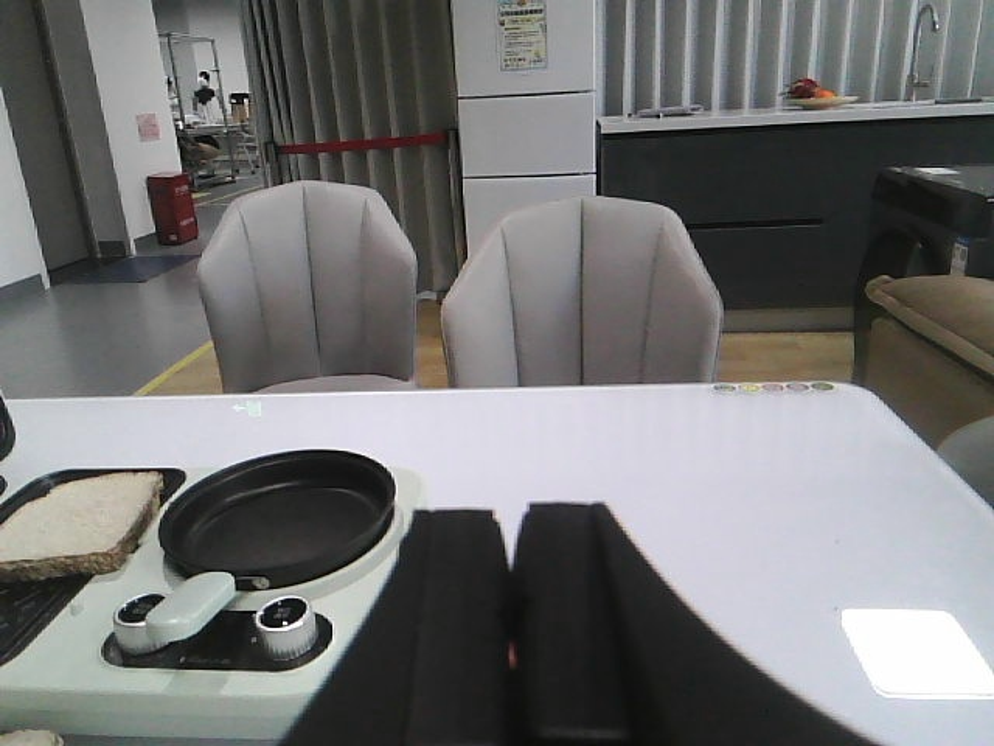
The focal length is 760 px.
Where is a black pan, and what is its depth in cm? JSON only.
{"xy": [281, 519], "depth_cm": 57.5}
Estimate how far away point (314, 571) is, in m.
0.493
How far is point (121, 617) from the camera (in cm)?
44.1
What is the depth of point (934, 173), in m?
1.967
